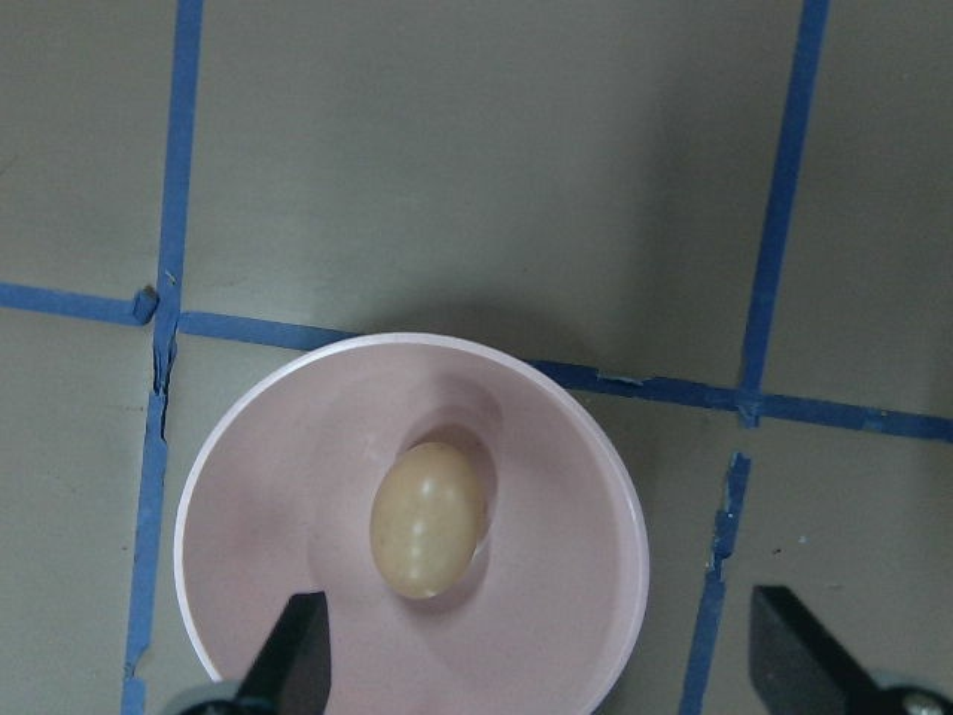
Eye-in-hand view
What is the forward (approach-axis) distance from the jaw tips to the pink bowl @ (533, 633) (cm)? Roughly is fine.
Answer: roughly 9 centimetres
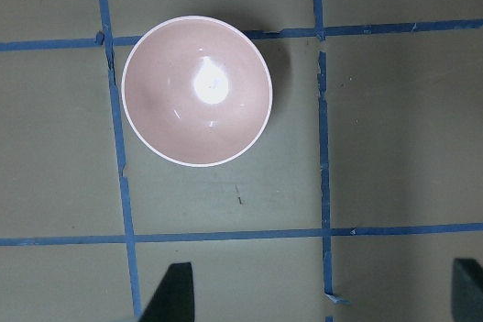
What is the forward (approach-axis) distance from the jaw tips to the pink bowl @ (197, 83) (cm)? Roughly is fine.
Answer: roughly 33 centimetres
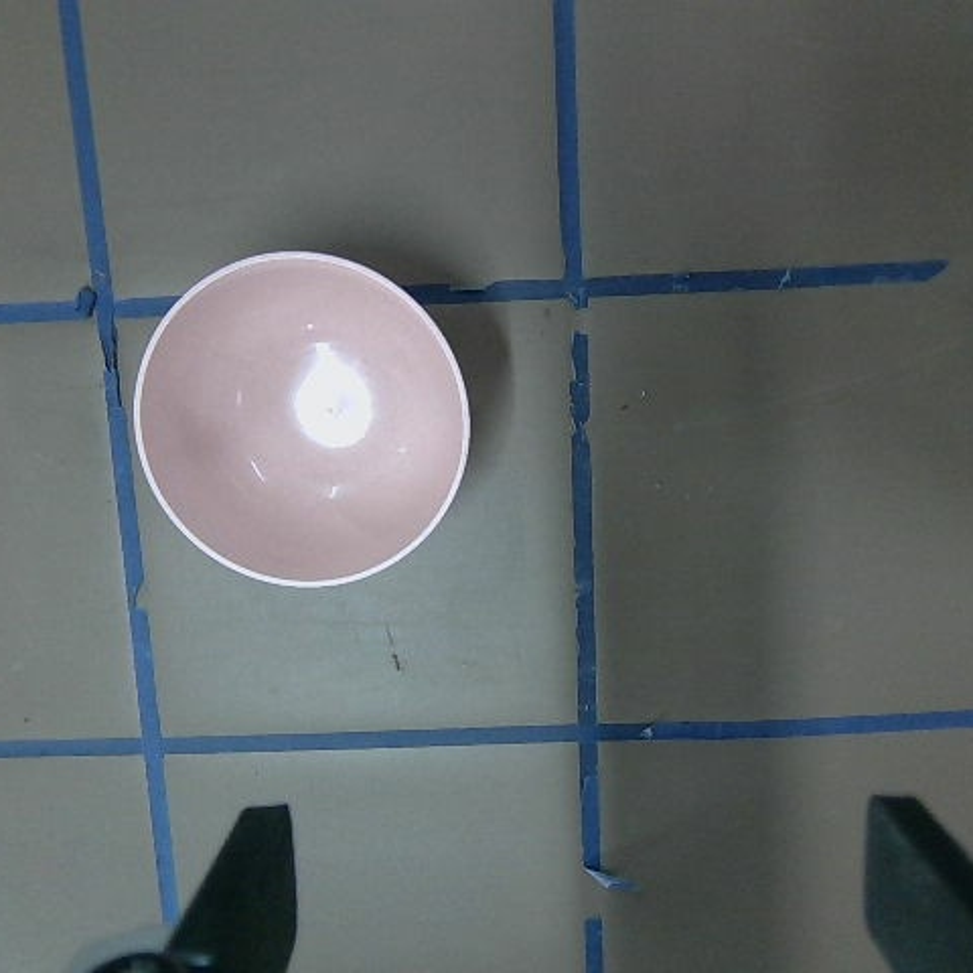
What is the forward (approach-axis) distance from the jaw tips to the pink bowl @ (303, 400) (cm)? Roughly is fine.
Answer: roughly 33 centimetres
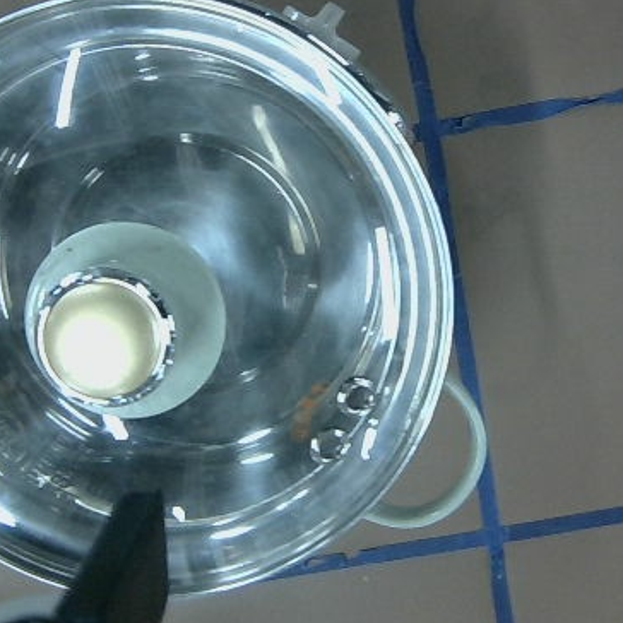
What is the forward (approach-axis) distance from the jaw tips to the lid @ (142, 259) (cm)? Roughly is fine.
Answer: roughly 11 centimetres
